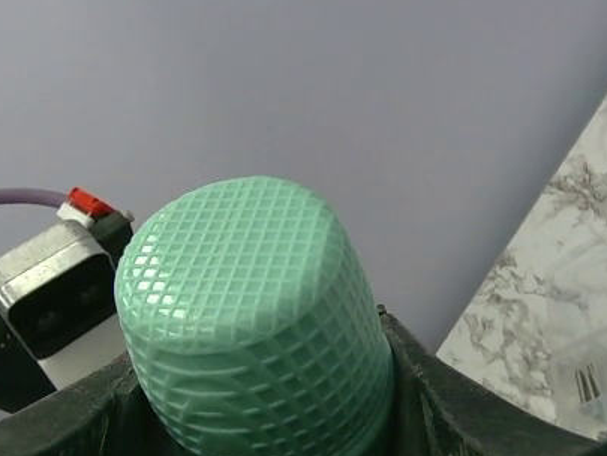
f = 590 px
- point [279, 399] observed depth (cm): 8
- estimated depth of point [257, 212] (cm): 9
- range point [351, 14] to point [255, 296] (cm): 70
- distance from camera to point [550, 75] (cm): 80
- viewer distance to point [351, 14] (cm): 72
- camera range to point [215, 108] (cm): 71
